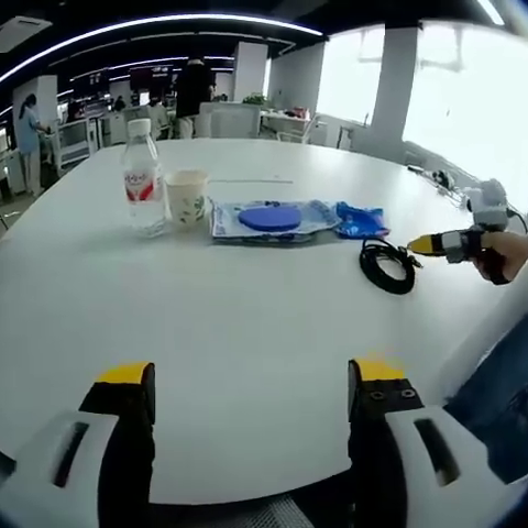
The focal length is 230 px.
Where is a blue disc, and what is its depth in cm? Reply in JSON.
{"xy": [270, 218], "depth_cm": 37.9}
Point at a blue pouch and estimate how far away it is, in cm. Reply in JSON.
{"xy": [361, 218], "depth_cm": 42.6}
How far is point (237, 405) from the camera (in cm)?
16.8
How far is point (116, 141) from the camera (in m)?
4.149
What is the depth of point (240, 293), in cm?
26.9
